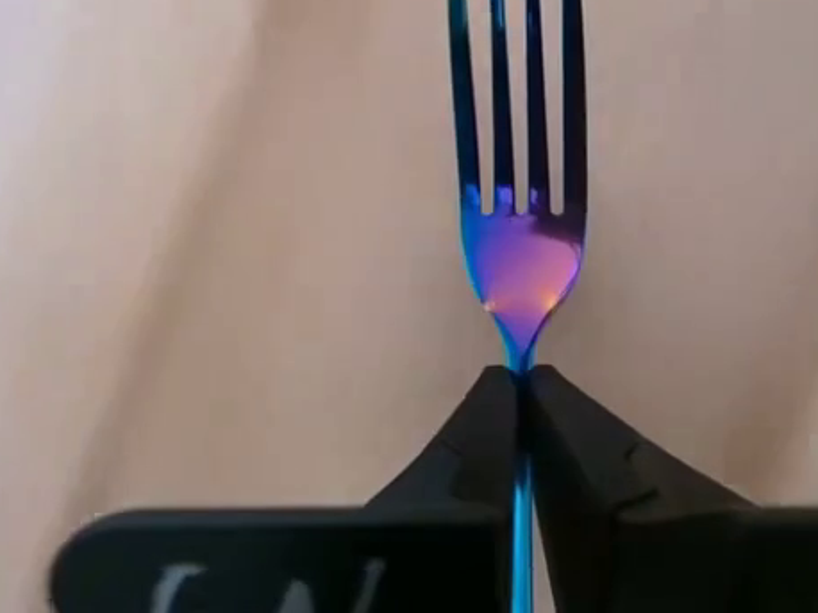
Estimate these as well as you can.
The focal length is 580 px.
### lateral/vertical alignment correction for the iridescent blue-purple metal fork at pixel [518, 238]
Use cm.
left by 0.1; up by 2.9

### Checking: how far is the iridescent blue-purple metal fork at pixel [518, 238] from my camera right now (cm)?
10.5

